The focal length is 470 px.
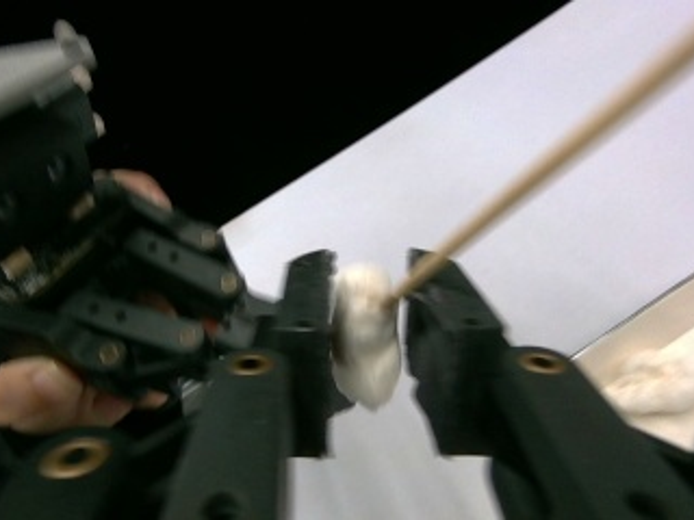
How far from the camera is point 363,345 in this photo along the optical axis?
0.091 m

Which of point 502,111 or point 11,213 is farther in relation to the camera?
point 502,111

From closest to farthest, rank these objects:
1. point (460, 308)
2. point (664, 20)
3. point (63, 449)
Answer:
point (63, 449), point (460, 308), point (664, 20)

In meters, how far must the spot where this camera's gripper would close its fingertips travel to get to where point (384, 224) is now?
0.231

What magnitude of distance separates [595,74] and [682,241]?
0.613 feet

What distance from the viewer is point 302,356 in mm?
76

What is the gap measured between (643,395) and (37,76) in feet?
0.706

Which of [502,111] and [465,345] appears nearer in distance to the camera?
[465,345]

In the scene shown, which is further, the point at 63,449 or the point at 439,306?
the point at 439,306

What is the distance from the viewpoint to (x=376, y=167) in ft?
1.336

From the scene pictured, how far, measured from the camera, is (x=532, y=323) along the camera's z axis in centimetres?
22.3

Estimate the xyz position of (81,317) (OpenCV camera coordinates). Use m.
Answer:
(-0.079, 0.017, 0.136)

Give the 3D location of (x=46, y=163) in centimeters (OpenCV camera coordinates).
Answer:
(-8.7, -2.8, 13.2)

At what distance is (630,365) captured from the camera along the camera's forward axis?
17.9 cm

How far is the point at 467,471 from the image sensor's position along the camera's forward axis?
0.615 ft

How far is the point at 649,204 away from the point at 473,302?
0.678 ft

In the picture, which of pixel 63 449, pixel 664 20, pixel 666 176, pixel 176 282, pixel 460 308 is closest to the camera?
pixel 63 449

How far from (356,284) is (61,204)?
10.4 centimetres

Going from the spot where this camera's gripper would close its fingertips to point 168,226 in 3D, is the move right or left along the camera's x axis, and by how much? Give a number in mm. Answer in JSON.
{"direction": "left", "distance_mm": 66}

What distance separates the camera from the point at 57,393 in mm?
154

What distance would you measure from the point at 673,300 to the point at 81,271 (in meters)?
0.212

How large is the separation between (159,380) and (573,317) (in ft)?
0.578

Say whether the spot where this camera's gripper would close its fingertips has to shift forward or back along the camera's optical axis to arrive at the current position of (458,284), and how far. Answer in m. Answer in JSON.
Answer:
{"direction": "back", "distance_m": 0.021}

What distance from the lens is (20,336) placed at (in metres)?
0.140

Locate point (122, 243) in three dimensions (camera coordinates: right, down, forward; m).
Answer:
(-0.077, -0.006, 0.158)

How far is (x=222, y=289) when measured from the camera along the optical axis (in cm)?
14.8

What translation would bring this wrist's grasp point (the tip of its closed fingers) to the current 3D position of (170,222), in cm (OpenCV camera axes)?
(-6.6, -2.2, 4.9)
